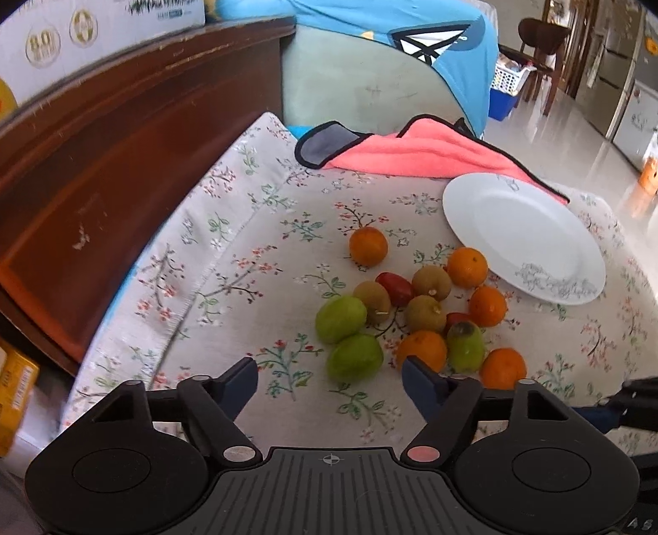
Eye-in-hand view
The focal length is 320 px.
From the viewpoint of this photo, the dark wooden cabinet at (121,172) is 18.5 cm away.
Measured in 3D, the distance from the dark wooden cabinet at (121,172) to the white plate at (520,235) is 36.9 cm.
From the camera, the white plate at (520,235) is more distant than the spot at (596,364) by 9.9 cm.
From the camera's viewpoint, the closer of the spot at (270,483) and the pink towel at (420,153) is the spot at (270,483).
